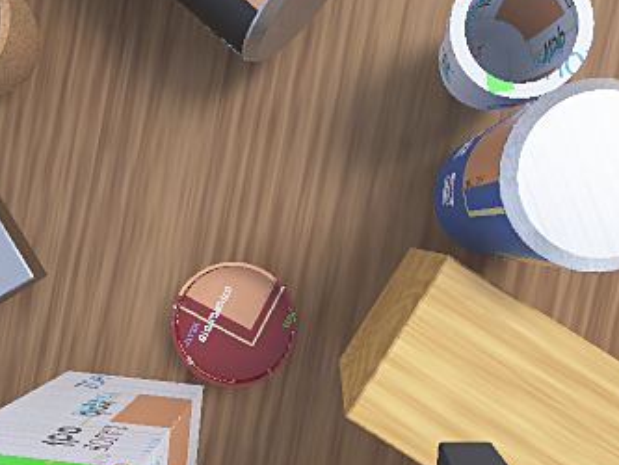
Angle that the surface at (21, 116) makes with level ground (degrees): 0°
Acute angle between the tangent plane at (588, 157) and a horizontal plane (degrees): 0°
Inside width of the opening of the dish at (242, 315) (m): 0.05 metres
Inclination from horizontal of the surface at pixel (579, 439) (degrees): 0°
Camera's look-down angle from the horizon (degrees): 89°
